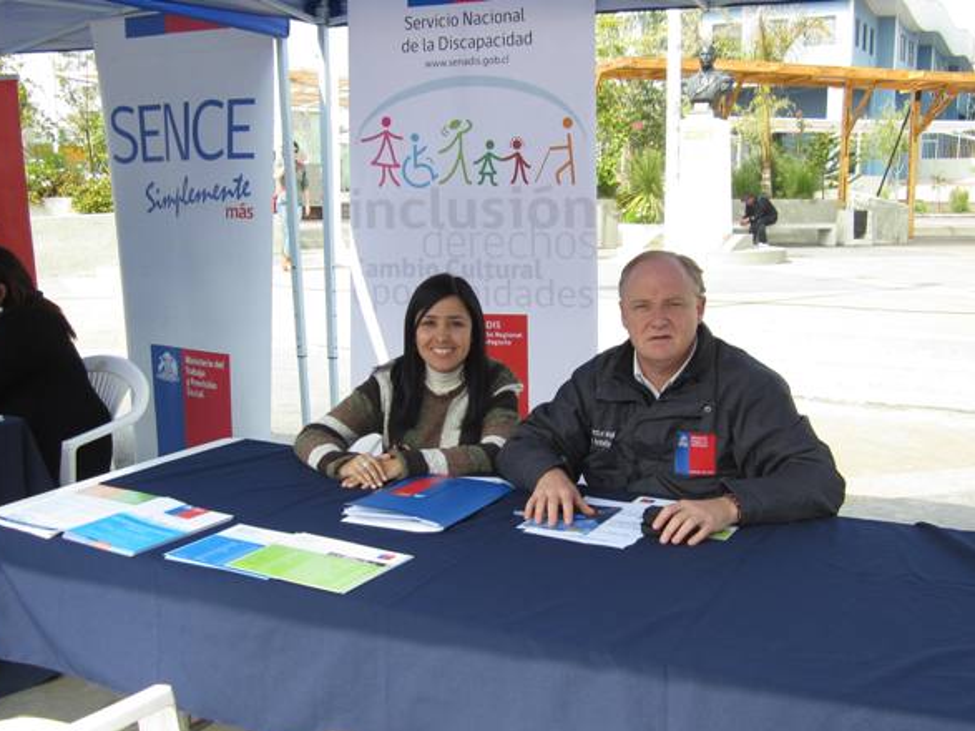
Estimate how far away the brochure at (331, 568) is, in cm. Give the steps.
Endpoints: (230, 567), (411, 556)
Actual span ~ 34.4 cm
Apparent span = sqrt((411 - 230)**2 + (567 - 556)**2) = 181 px
Focal length ~ 990 px
Distance from the camera = focal length * actual span / apparent span = 990 * 34.4 / 181 = 188.2 cm
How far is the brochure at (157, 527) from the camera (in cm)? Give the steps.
Endpoints: (62, 537), (231, 517)
Actual span ~ 36.2 cm
Apparent span = sqrt((231 - 62)**2 + (537 - 517)**2) = 170 px
Distance from the camera = focal length * actual span / apparent span = 990 * 36.2 / 170 = 210.8 cm
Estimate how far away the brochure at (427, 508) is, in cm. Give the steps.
Endpoints: (346, 504), (492, 504)
Actual span ~ 32.7 cm
Apparent span = 492 - 346 = 146 px
Distance from the camera = focal length * actual span / apparent span = 990 * 32.7 / 146 = 221.7 cm
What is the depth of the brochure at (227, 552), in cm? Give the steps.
Endpoints: (164, 555), (268, 576)
Actual span ~ 21.2 cm
Apparent span = sqrt((268 - 164)**2 + (576 - 555)**2) = 106 px
Distance from the camera = focal length * actual span / apparent span = 990 * 21.2 / 106 = 198.0 cm
